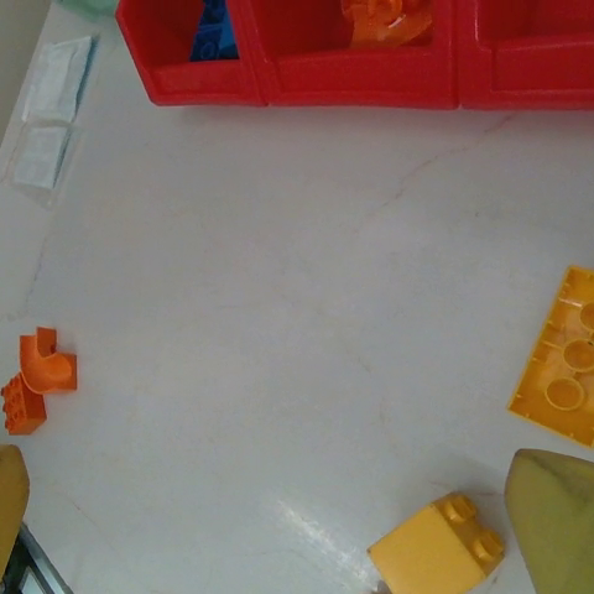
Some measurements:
Query: Would the upturned yellow plate near (584, 355) need to travel left to come in line with the gripper, which stays still? Answer yes or no.
Result: Yes.
Query: Which way along the image's horizontal axis does the upturned yellow plate near (584, 355) need to go to meet the yellow brick near (438, 542)? Reply with left or right.
Result: Left.
Query: Up or down in the image: which way must the upturned yellow plate near (584, 355) move to reach the yellow brick near (438, 542)?
Result: Down.
